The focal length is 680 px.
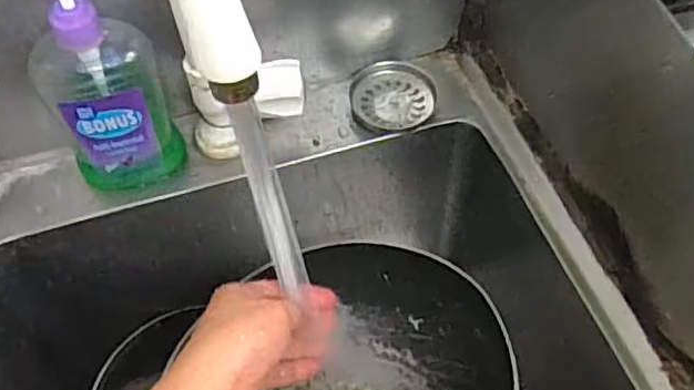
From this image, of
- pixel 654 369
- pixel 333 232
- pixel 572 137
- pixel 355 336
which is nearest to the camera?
pixel 654 369

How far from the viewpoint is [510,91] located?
60.0 centimetres

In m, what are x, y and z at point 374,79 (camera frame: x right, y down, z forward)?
(0.025, -0.105, 0.621)

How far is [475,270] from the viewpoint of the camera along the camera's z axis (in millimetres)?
676

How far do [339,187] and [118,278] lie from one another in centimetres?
22.4

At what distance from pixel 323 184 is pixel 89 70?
0.220 meters

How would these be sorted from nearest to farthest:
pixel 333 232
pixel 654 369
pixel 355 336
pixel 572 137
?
pixel 654 369 → pixel 572 137 → pixel 355 336 → pixel 333 232

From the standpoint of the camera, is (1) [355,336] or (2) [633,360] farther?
(1) [355,336]

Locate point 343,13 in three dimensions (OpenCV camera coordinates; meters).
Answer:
(-0.003, -0.158, 0.603)

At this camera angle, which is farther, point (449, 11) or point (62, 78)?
point (449, 11)

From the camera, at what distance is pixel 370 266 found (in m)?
0.593

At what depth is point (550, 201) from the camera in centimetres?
54.4

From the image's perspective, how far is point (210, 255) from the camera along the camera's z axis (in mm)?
700

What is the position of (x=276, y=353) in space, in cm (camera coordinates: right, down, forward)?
(-4.1, 9.4, 39.5)

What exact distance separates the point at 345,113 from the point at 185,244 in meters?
0.212

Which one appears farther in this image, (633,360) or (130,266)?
(130,266)

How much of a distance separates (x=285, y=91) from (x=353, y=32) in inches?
4.90

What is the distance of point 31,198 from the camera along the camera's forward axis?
0.563 m

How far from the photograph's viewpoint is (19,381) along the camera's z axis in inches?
22.11

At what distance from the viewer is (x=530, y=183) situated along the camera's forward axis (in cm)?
55.7

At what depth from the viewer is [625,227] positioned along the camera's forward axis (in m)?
0.470

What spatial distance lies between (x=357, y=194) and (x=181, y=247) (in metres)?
0.184

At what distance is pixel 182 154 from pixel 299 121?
106 mm
